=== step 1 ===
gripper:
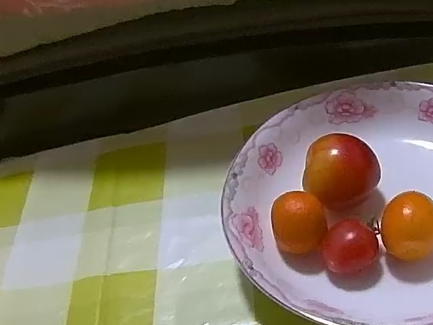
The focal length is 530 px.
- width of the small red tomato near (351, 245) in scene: 3.0 centimeters.
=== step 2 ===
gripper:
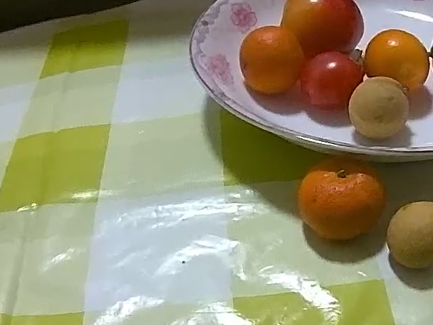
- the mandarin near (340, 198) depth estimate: 18.7 centimeters.
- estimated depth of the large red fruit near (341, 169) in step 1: 27.6 centimeters.
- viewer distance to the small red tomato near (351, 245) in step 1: 25.8 centimeters.
